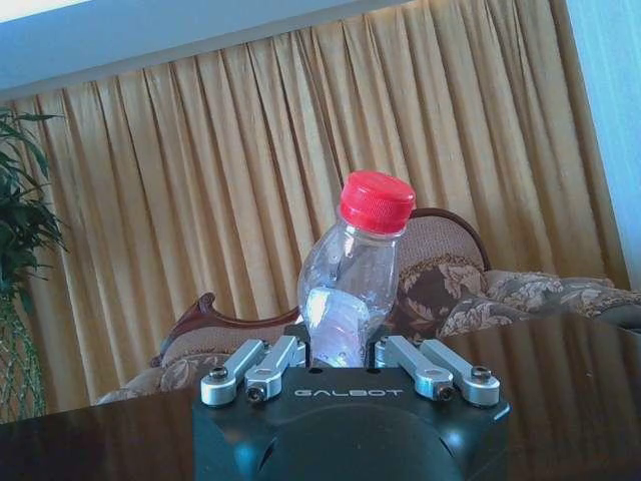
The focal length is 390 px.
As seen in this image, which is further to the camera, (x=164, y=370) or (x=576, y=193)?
(x=576, y=193)

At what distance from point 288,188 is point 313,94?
1.969 feet

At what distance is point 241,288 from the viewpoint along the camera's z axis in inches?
97.08

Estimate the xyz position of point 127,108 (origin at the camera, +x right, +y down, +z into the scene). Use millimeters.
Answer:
(-1206, -855, 2488)

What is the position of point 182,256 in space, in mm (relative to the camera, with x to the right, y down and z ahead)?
(-851, 86, 2494)

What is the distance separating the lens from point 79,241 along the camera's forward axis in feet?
8.25

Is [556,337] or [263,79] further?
[263,79]

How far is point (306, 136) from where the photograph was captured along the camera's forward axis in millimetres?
2402

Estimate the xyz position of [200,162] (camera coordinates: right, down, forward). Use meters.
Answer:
(-0.729, -0.503, 2.469)

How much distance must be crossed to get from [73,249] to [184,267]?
744 millimetres

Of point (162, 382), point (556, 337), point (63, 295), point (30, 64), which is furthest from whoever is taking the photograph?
point (63, 295)

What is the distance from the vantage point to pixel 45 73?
7.256 feet

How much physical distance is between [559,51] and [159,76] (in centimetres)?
246.9

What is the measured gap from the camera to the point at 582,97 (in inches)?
91.52

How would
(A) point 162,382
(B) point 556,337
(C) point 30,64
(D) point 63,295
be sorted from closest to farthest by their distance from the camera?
1. (B) point 556,337
2. (A) point 162,382
3. (C) point 30,64
4. (D) point 63,295

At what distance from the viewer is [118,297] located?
8.240ft

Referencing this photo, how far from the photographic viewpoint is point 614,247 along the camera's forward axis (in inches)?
91.52

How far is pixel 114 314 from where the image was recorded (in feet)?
8.20

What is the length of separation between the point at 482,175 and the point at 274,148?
1284 millimetres

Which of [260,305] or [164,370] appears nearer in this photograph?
[164,370]

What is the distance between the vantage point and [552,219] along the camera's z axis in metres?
2.38

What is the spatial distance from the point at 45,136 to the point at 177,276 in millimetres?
1251

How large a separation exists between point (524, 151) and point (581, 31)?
0.65 m
